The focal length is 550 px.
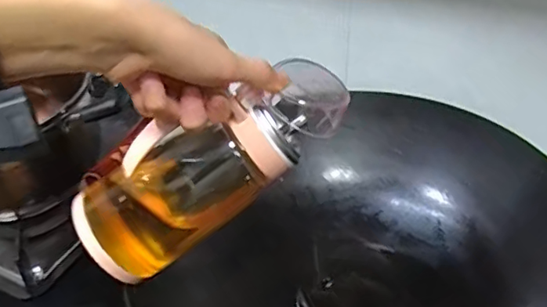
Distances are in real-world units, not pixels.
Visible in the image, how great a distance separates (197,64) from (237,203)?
130 mm

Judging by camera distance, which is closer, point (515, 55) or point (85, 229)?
point (85, 229)

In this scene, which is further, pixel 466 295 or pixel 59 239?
pixel 59 239

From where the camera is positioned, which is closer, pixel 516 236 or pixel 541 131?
pixel 516 236

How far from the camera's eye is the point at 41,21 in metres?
0.27

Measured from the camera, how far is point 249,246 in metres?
0.56

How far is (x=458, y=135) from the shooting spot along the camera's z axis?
600mm

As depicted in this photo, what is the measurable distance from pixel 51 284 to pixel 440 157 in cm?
46.5

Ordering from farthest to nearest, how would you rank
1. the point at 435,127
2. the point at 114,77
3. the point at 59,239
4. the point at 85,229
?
the point at 59,239 > the point at 435,127 > the point at 85,229 > the point at 114,77

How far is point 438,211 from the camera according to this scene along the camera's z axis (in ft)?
1.98

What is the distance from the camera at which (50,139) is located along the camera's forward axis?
579mm

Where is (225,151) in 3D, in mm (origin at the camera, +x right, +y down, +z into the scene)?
(-35, -1, 399)

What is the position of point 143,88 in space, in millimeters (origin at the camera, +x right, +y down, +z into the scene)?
(-78, -39, 329)

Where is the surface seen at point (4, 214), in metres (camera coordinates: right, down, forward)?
(-0.299, 0.068, 0.613)

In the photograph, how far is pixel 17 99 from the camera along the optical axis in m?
0.27

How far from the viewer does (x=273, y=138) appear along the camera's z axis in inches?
15.75

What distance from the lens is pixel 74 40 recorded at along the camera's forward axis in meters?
0.29

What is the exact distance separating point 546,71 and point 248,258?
39.7 cm

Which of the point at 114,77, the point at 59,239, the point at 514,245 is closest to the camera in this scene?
the point at 114,77

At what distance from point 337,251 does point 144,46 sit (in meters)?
0.36

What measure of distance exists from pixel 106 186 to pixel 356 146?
1.033 feet

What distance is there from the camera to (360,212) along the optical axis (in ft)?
2.08

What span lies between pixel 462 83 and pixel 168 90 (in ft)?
1.43
